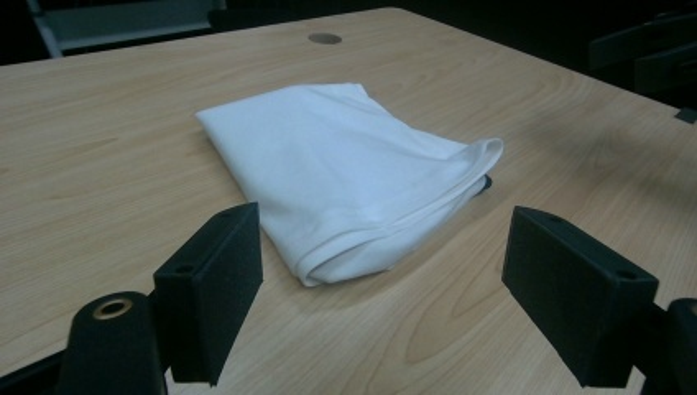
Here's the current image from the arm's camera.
Not the pixel distance, the real one: how far is the spot at (102, 25) from the spot at (595, 139)? Measure in inches.

Approximately 75 inches

Not the pixel distance, the real one: how far is the spot at (234, 124) from the spot at (426, 364)? Measure in inches.

Approximately 8 inches

Not the pixel distance, the real one: how far is the spot at (424, 237) from the spot at (628, 221)? Measure in inches.

Approximately 7 inches

Which is at a greater distance from the camera, the spot at (234, 124) or the spot at (426, 364)?

The spot at (234, 124)

What is the distance between the camera and the spot at (628, 221)? Measure in inches.

Approximately 11 inches

Find which of the spot at (424, 237) and the spot at (595, 139) lies farther from the camera.

The spot at (595, 139)

Is the distance from the camera to the spot at (102, 25) greater than the distance to the spot at (160, 191)? Reply YES or NO.

YES

